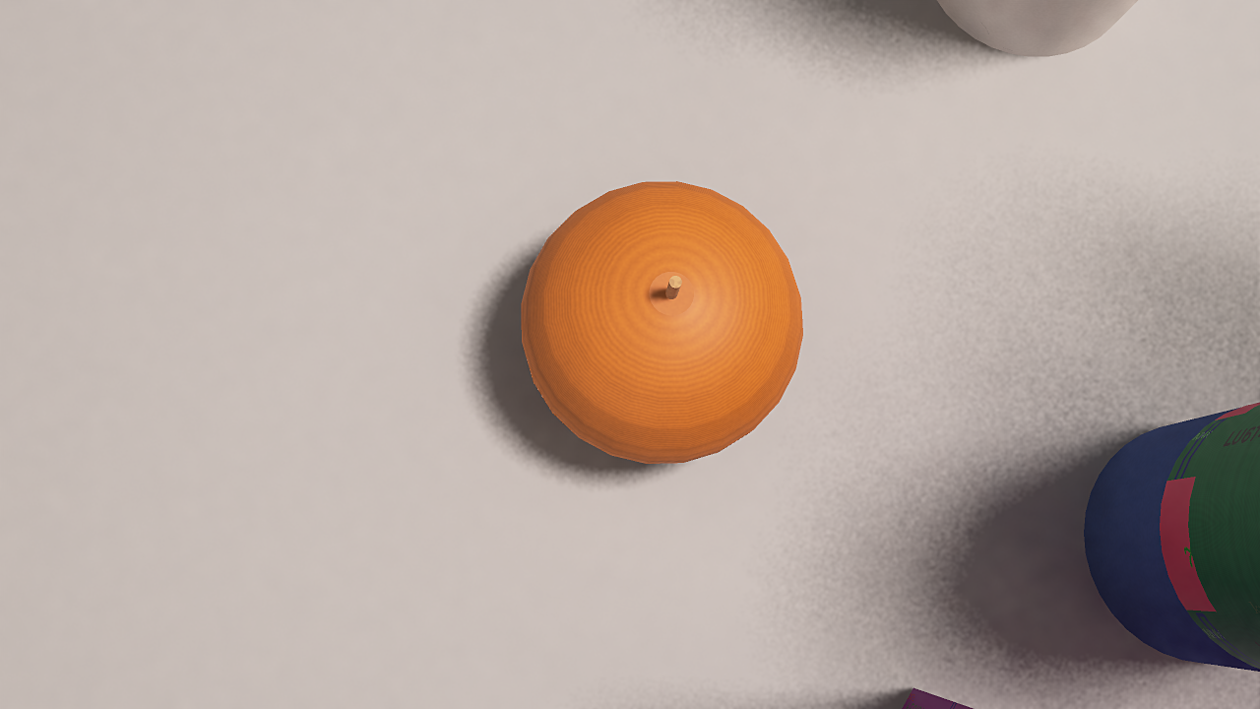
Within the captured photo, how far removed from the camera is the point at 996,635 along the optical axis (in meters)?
0.30

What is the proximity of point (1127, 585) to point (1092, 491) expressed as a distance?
0.03m

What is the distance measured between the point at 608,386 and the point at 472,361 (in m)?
0.06

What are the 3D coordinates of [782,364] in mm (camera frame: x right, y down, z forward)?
(33, 2, 259)

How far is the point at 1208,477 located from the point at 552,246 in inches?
5.72

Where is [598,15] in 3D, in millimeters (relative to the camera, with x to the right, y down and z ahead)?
(-8, -91, 320)

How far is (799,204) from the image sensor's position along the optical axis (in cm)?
31.4

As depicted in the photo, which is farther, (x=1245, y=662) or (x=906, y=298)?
(x=906, y=298)

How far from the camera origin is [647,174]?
313mm

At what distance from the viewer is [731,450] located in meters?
0.30

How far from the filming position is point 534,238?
309 mm

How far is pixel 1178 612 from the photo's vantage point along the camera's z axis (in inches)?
10.37

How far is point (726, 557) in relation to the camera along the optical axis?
296mm

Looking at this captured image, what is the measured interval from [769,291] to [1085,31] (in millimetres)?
127

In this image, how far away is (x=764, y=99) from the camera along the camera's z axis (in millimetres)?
318

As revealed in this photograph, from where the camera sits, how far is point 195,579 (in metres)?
0.29

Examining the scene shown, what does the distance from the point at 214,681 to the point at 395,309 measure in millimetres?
99

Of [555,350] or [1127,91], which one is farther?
[1127,91]

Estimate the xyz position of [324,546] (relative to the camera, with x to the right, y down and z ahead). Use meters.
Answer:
(-0.075, 0.047, 0.293)

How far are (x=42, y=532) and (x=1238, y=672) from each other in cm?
29.5
